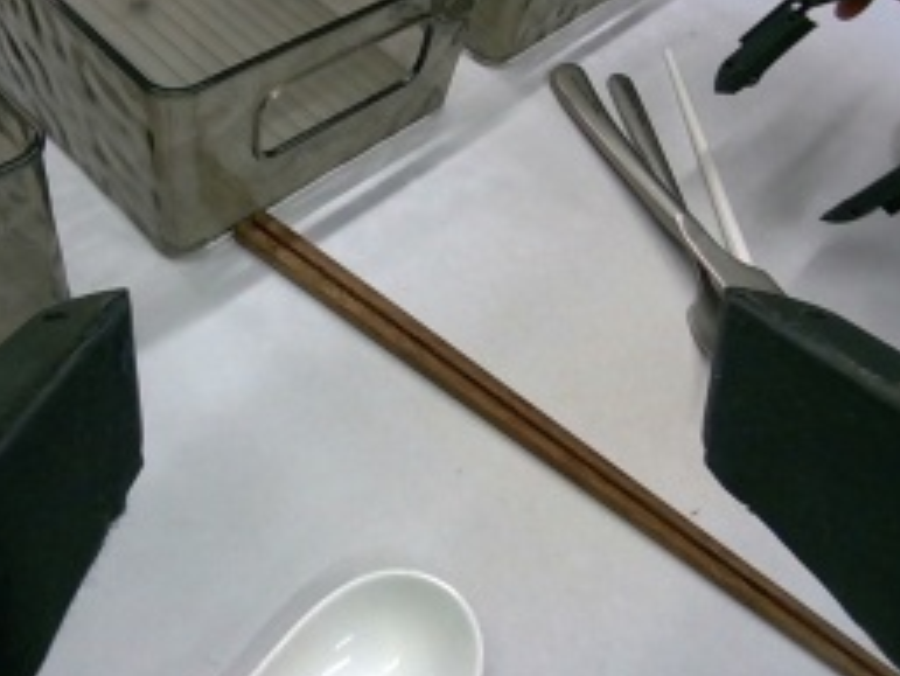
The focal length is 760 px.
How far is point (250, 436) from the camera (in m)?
0.235
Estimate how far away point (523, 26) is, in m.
0.350
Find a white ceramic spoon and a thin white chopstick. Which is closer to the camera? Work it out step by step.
White ceramic spoon: at (386, 639), depth: about 20.5 cm
Thin white chopstick: at (737, 250), depth: about 31.7 cm
Depths: 20.5 < 31.7
Closer to the camera: white ceramic spoon
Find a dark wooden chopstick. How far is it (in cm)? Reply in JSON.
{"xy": [295, 257], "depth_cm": 27.3}
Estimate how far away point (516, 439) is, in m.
0.248
